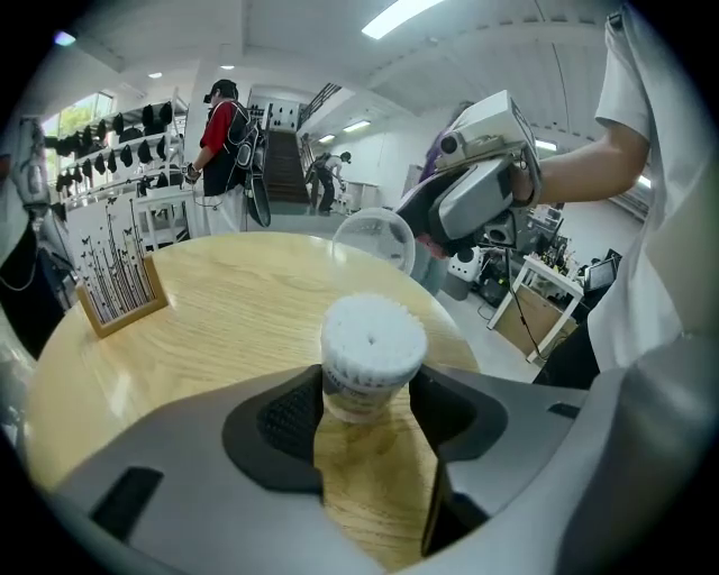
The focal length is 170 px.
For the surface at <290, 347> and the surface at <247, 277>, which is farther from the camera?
The surface at <247, 277>.
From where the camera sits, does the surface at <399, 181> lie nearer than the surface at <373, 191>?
Yes.
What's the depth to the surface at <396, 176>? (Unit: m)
About 3.22 m.
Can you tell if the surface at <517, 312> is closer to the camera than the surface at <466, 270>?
Yes.
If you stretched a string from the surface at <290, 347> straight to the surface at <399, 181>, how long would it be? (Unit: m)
About 3.87 m.
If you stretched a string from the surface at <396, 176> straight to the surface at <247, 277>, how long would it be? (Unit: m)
About 3.89 m.
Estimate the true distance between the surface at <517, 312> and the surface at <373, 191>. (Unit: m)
About 3.66 m.
